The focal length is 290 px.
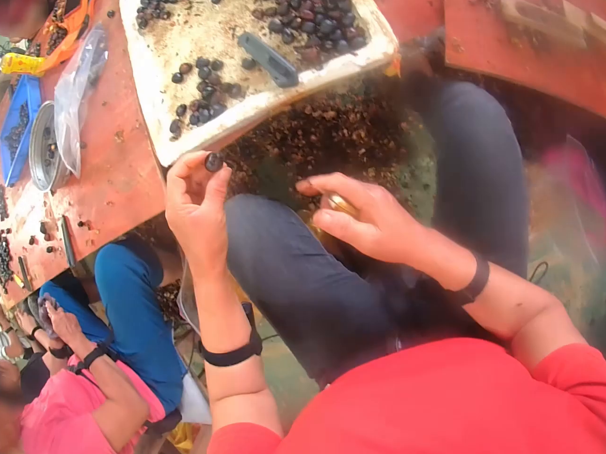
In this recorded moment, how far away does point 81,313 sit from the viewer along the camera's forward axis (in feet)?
2.192

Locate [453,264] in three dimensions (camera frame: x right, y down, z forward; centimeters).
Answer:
(16.1, 4.1, 27.9)

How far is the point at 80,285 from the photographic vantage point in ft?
2.952

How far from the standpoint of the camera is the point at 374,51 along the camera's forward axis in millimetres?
351

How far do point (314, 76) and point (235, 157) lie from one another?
521 millimetres

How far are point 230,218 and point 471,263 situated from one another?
34.0 centimetres

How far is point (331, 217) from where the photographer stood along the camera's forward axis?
0.894ft

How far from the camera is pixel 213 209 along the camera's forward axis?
0.295m

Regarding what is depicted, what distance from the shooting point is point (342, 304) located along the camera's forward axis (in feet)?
1.372

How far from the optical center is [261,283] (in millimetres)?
429

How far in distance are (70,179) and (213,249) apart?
0.572m

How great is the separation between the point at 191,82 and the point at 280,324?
447 millimetres

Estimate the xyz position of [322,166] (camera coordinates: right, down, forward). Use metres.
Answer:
(0.054, -0.167, 0.792)

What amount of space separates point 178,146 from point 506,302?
538 millimetres

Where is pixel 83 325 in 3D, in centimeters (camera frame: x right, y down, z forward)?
(-60.3, 28.0, 59.3)

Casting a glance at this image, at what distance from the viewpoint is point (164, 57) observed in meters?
0.445

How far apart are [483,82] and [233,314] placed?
851 millimetres

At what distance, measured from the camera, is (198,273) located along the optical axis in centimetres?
31.6
